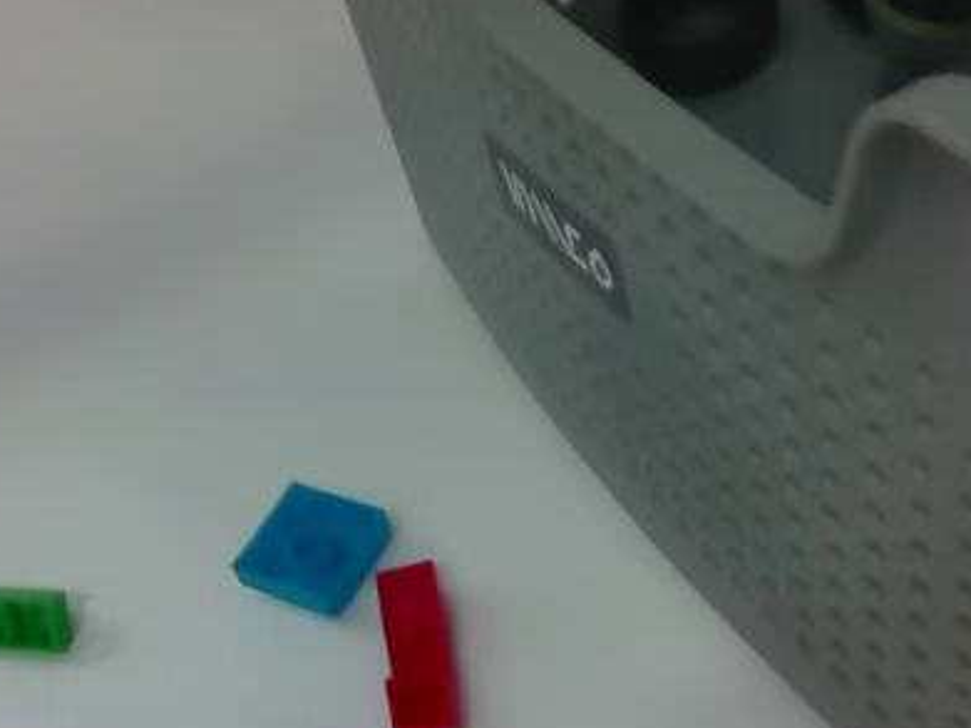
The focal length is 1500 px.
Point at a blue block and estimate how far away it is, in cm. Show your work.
Pixel: (314, 552)
Edge pixels: (260, 528), (372, 570)
Size in the image = sqrt((372 - 260)^2 + (570 - 528)^2) = 120 px
True size: about 3.4 cm
Distance from the camera = focal length * true size / size in the image = 1500 * 3.4 / 120 = 42.5 cm
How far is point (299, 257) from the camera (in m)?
0.493
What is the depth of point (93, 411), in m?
0.480
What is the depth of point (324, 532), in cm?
40.7
